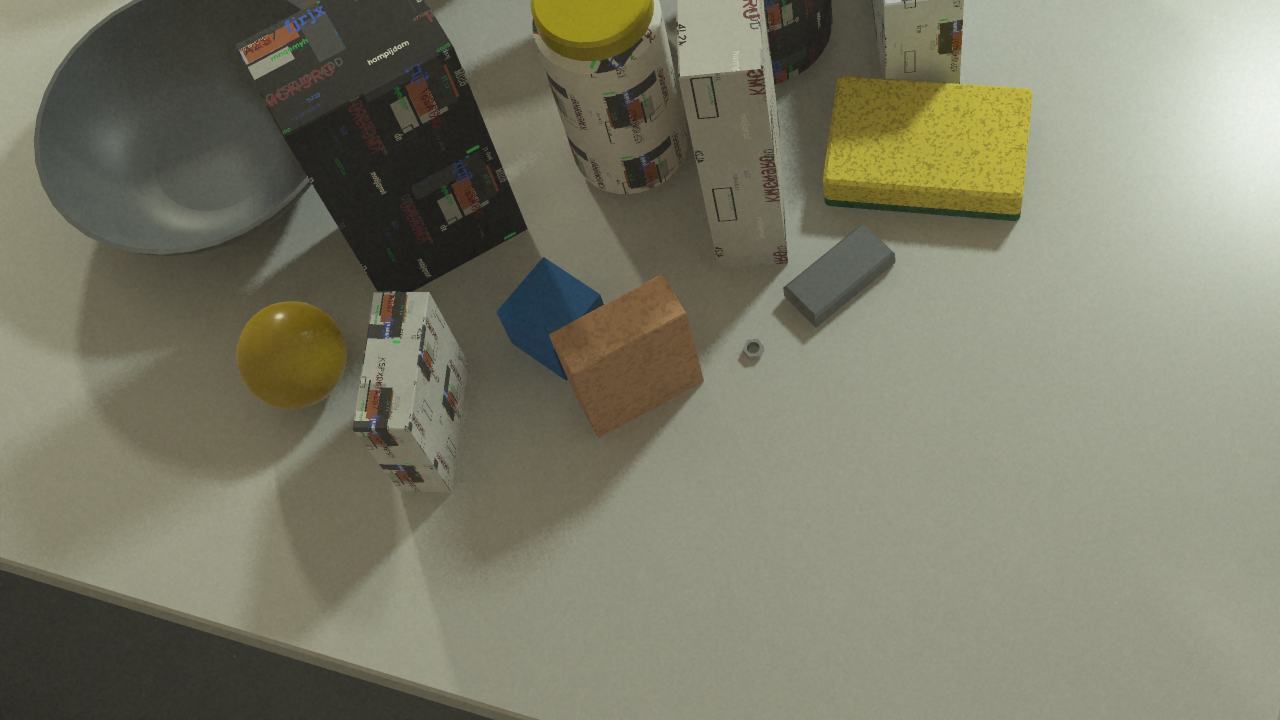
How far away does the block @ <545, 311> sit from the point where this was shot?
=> approximately 35.3 inches
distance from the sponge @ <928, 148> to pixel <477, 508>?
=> approximately 11.8 inches
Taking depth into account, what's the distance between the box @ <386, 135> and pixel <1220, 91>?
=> approximately 17.6 inches
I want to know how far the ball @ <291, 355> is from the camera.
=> approximately 35.1 inches
